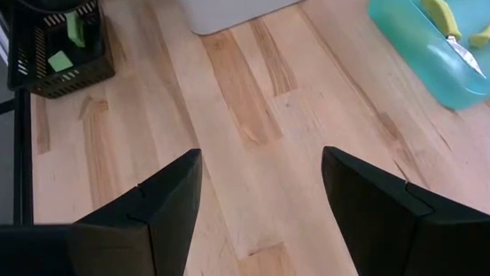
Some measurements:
Operator: To look directly at the green block at (59, 61), should a person sharing the camera's viewpoint turn right or left? Return JSON.
Robot: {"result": "left"}
Operator: Suppose the green block at (59, 61) stays put and the gripper edges left from the camera's view. Does the gap between them shrink? Return JSON.
Robot: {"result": "yes"}
